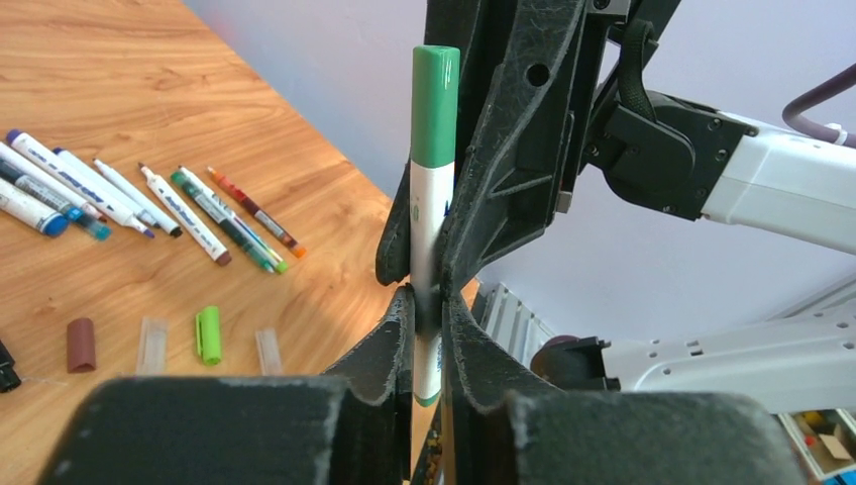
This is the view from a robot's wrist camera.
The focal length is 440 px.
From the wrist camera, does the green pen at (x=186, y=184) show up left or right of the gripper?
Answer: left
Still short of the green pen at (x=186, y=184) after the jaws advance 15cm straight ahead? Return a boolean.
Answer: true
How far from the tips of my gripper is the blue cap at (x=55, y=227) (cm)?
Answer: ~27.5cm
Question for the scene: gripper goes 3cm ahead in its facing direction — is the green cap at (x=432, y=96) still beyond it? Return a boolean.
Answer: false
